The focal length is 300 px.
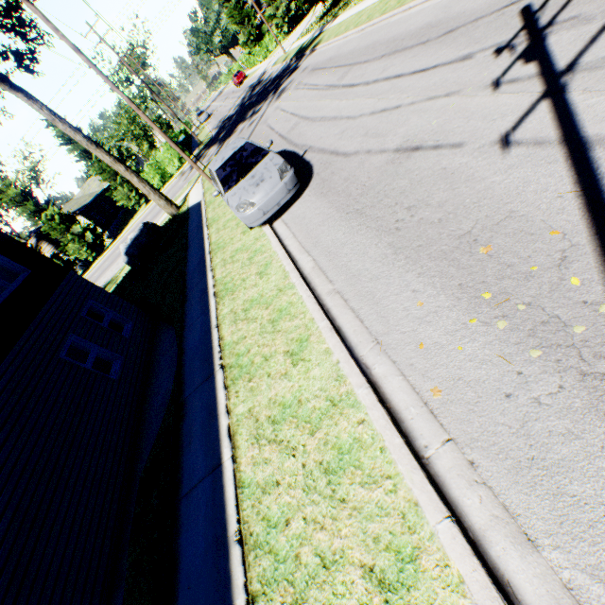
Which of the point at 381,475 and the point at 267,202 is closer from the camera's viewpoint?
the point at 381,475

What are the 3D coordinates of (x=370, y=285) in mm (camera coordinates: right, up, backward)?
(983, 241, -4398)

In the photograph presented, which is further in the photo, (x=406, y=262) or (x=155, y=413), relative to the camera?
(x=155, y=413)

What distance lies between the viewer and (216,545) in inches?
137

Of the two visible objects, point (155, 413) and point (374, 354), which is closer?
point (374, 354)

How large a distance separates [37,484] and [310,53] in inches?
1016

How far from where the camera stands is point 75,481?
646 cm

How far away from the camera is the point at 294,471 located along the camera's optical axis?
132 inches

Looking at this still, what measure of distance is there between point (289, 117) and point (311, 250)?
10.6m

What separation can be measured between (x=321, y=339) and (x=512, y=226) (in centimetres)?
266

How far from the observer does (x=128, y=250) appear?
57.1 ft

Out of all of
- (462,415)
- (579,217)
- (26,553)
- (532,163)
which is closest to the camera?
(462,415)

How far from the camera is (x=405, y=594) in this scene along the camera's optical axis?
2.21 m

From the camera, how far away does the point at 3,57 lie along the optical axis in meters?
14.6

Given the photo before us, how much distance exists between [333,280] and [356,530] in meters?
3.36

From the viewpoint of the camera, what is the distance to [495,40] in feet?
19.6

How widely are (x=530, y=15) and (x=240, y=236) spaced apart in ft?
25.0

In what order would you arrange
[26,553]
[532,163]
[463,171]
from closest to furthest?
1. [532,163]
2. [463,171]
3. [26,553]

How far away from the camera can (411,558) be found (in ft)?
7.56

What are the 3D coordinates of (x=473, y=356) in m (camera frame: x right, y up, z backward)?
(1.66, -0.53, -2.94)

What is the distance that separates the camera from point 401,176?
5434 millimetres

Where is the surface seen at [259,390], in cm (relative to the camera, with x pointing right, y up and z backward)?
(-64, -131, -448)

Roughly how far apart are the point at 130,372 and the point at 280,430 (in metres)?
7.92
